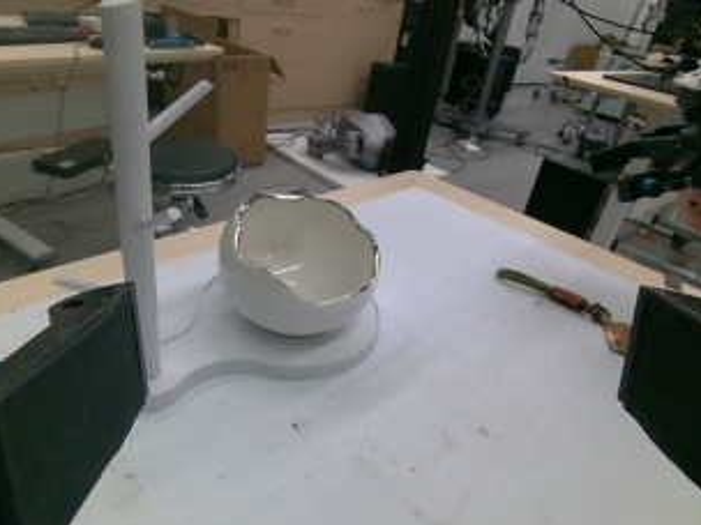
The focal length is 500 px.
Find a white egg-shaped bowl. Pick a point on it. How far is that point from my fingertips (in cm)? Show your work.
Where the fingertips would meet: at (375, 309), depth: about 11.4 cm
White egg-shaped bowl: at (300, 252), depth: about 46.6 cm
Forward = object depth - fingertip depth = 46.6 - 11.4 = 35.2 cm
Right of the fingertips: about -3.9 cm
Down from the fingertips: about -3.0 cm
Total distance = sqrt(forward^2 + right^2 + down^2) = sqrt(35.2^2 + (-3.9)^2 + (-3.0)^2) = 35.5 cm
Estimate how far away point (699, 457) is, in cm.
7.7
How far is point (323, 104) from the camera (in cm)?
340.2
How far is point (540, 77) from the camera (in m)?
4.241
